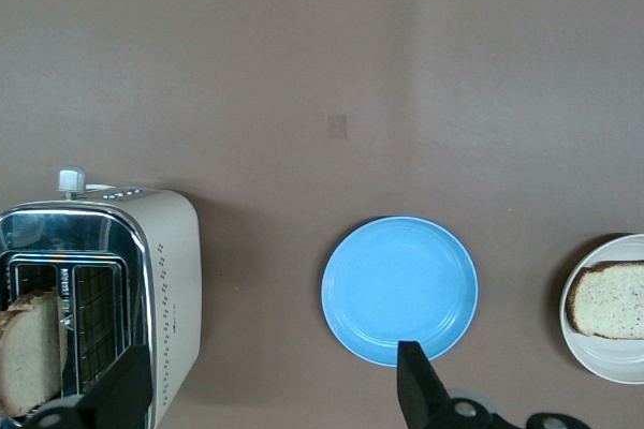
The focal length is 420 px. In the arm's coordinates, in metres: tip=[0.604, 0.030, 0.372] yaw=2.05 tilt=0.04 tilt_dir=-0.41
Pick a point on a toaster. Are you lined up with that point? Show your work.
Toaster: pixel (118, 249)
Spot straight below the gripper: (306, 209)
Error right in the image: about -0.161 m
Error up in the image: about -0.006 m
Image right, in the arm's axes = (cos(yaw), sin(yaw)) = (cos(2.05), sin(2.05)) = (-0.461, 0.887)
Image up, in the arm's axes = (-sin(yaw), cos(yaw)) = (-0.887, -0.461)
Move = error right * image right + error up * image up = -0.161 * (-0.461, 0.887) + (-0.006) * (-0.887, -0.461) = (0.080, -0.140) m
Goal = tip + move = (0.604, 0.030) + (0.080, -0.140) = (0.684, -0.110) m
Distance to move = sqrt(0.080^2 + (-0.140)^2) = 0.161 m
Lined up (within 0.02 m)? 0.161 >= 0.02, so no
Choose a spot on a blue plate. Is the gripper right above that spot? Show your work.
Blue plate: pixel (399, 282)
Spot straight below the gripper: (306, 209)
Error right in the image: about 0.120 m
Error up in the image: about -0.096 m
Image right, in the arm's axes = (cos(yaw), sin(yaw)) = (cos(2.05), sin(2.05)) = (-0.461, 0.887)
Image up, in the arm's axes = (-sin(yaw), cos(yaw)) = (-0.887, -0.461)
Move = error right * image right + error up * image up = 0.120 * (-0.461, 0.887) + (-0.096) * (-0.887, -0.461) = (0.030, 0.151) m
Goal = tip + move = (0.604, 0.030) + (0.030, 0.151) = (0.634, 0.181) m
Distance to move = sqrt(0.030^2 + 0.151^2) = 0.154 m
Lined up (within 0.02 m)? 0.154 >= 0.02, so no
